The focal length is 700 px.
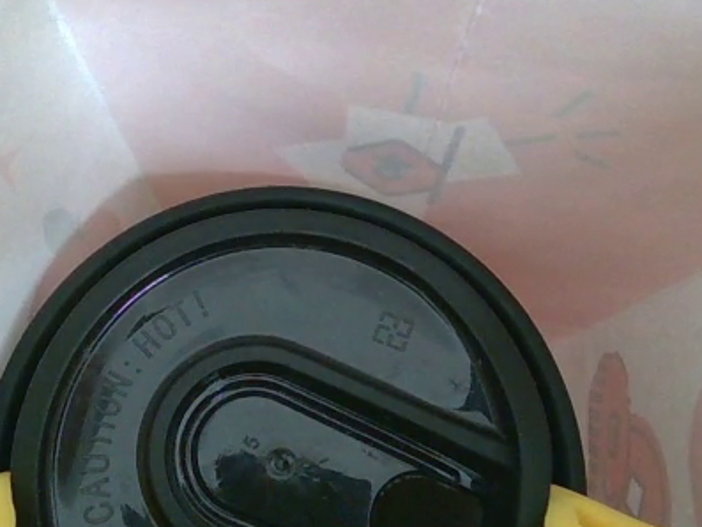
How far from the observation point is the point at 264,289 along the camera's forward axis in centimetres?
9.5

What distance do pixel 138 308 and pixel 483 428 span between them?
0.048 m

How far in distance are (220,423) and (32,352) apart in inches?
1.07

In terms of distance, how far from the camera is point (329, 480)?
0.088 m

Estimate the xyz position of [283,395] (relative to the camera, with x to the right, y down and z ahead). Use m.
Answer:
(-0.009, 0.017, 0.090)

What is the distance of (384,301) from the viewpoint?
9.6cm

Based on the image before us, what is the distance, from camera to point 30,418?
8.5 centimetres

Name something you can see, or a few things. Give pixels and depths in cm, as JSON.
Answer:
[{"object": "takeout coffee", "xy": [285, 448], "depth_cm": 8.8}]

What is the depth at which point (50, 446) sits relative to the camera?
0.277 ft

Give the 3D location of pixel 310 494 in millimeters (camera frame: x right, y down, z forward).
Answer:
(-5, 29, 87)

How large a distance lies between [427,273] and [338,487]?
0.030 meters

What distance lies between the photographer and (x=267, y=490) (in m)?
0.086

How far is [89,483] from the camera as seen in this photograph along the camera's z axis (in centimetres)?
8.3

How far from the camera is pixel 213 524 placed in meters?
0.083

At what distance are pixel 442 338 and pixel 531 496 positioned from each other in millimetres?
22
